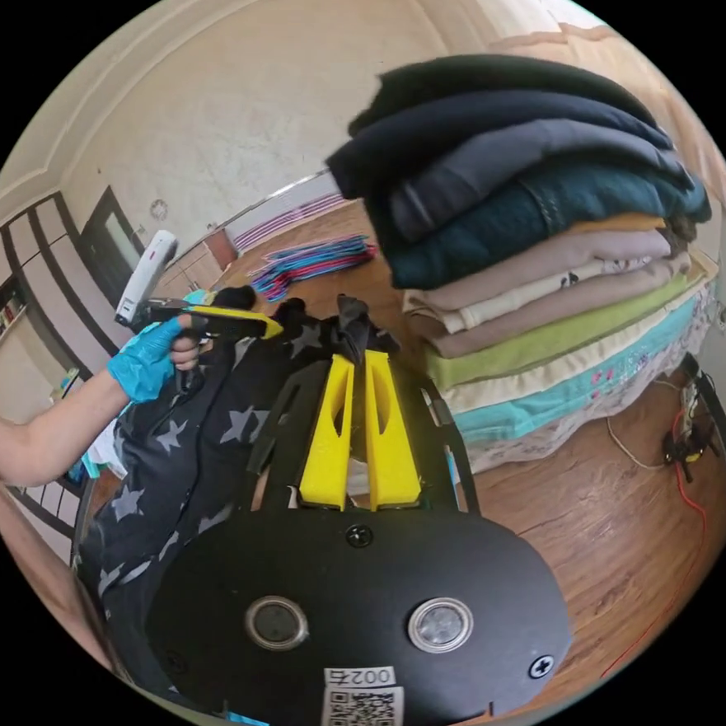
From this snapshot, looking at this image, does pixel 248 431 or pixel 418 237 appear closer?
pixel 418 237

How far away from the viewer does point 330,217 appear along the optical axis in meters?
1.53

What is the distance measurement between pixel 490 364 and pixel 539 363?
0.314 ft

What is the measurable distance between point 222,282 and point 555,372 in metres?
1.71

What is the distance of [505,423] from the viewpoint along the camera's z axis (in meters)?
0.25

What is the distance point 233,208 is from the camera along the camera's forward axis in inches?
66.47

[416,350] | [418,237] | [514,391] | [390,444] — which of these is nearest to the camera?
[390,444]

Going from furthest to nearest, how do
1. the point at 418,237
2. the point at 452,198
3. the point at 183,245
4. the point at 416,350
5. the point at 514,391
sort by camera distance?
the point at 183,245 > the point at 416,350 > the point at 514,391 > the point at 418,237 > the point at 452,198

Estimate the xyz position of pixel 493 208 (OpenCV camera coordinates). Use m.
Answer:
(0.083, -0.097, 0.112)

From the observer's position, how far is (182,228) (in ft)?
5.62

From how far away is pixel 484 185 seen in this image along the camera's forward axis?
0.10 metres

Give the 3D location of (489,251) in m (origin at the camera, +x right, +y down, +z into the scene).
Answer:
(0.084, -0.073, 0.129)

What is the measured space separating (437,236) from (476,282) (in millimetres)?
79

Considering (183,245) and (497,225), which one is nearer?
(497,225)

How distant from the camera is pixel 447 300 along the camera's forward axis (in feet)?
0.66

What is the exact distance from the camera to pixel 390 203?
0.13 metres

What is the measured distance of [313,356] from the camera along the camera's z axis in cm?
32.4

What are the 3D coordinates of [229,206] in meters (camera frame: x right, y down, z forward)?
(-1.277, -1.489, 1.667)

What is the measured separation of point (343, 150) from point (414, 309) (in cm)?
22.9

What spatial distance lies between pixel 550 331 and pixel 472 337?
0.354 ft

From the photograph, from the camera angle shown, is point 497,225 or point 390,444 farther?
point 497,225

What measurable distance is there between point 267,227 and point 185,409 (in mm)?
2123

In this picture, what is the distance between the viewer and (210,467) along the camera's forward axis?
0.882ft
